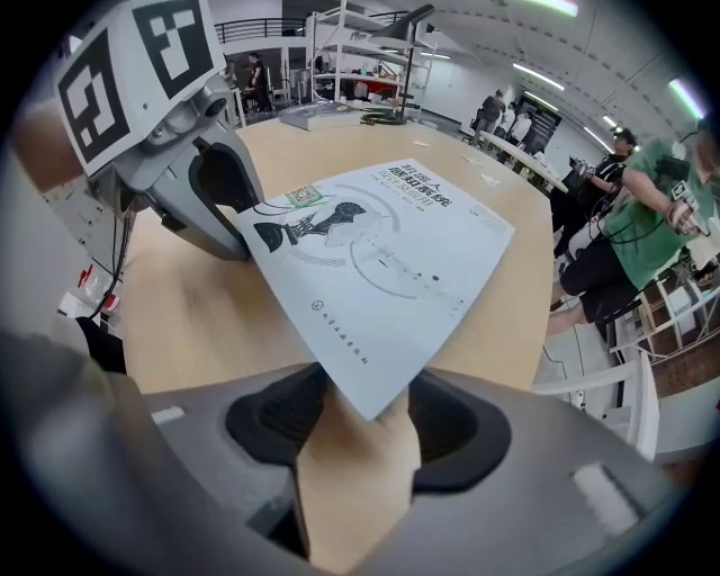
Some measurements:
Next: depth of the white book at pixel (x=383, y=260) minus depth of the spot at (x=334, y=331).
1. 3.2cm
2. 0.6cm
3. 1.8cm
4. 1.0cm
1
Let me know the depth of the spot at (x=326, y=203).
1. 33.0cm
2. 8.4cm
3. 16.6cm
3
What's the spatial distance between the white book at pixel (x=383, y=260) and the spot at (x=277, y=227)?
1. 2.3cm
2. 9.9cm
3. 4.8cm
2
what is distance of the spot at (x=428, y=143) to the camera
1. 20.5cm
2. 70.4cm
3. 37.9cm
3
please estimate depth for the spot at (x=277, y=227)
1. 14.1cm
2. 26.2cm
1
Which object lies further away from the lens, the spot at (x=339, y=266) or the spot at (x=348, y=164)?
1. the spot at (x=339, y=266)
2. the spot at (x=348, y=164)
2
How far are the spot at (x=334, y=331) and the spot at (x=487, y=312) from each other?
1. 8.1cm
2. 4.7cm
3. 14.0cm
3
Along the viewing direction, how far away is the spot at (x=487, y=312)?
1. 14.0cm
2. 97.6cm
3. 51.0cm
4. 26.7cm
1
